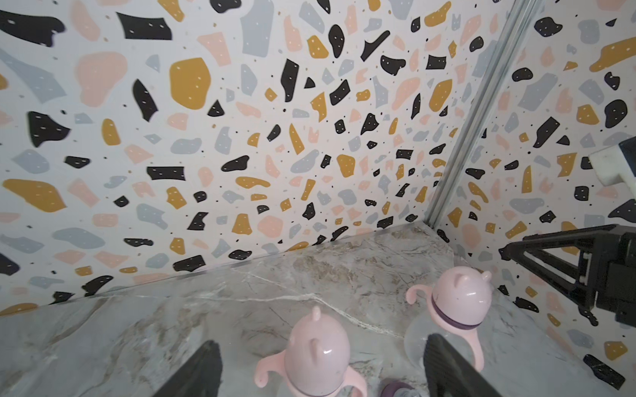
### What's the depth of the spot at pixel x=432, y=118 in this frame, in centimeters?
60.1 cm

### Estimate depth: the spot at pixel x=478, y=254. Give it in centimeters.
68.7 cm

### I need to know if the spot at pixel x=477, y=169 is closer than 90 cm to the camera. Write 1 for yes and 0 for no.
1

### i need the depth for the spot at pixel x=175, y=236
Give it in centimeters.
47.7 cm

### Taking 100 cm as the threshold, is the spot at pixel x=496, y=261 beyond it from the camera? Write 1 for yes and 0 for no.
0

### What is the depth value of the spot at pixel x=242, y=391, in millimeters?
354 mm

